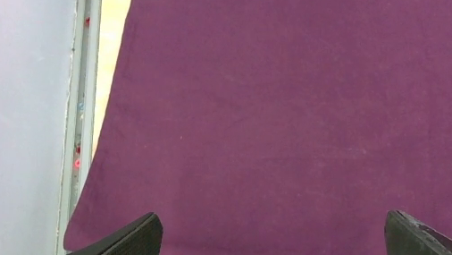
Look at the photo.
Operator: How much left-right adjustment before the fingers are lined up with the purple cloth at (x=325, y=103)? (in cm) Format: JSON Use signs: + is right.
Robot: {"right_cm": 4.8}
Operator: Along the viewing direction, how far away is the purple cloth at (x=325, y=103)? (in cm) Format: JSON
Robot: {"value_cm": 35.4}
